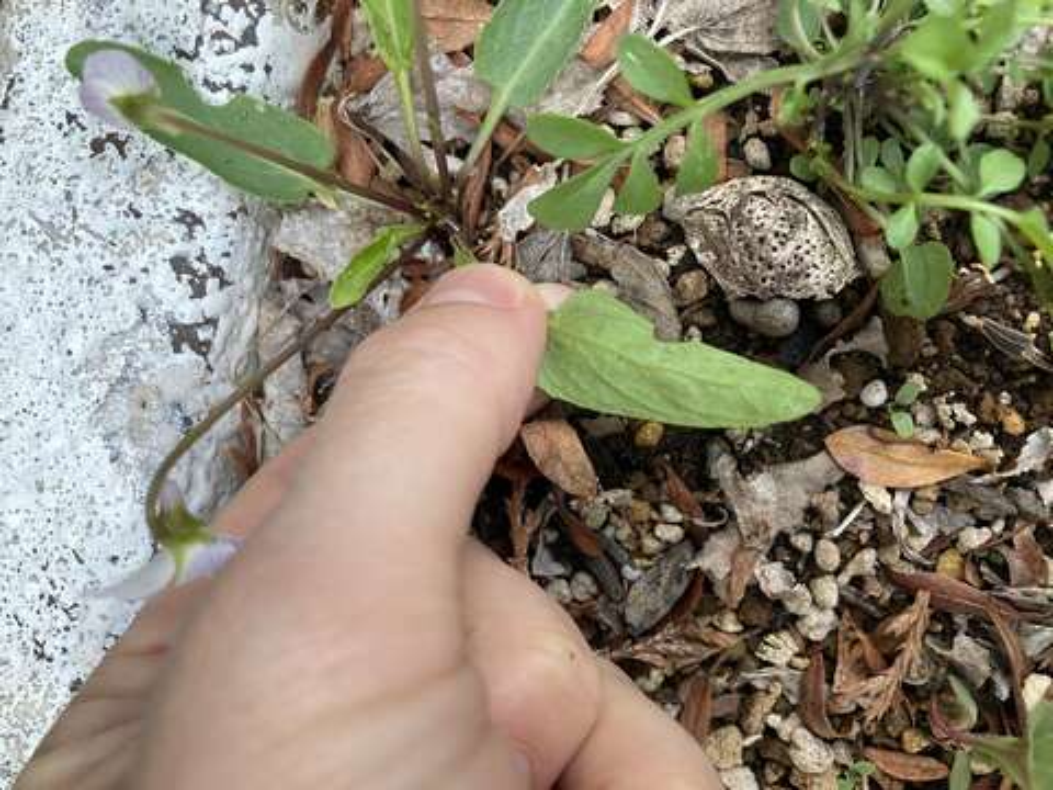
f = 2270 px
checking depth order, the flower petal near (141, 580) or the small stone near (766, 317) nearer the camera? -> The flower petal.
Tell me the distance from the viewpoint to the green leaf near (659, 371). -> I'd say 35 cm.
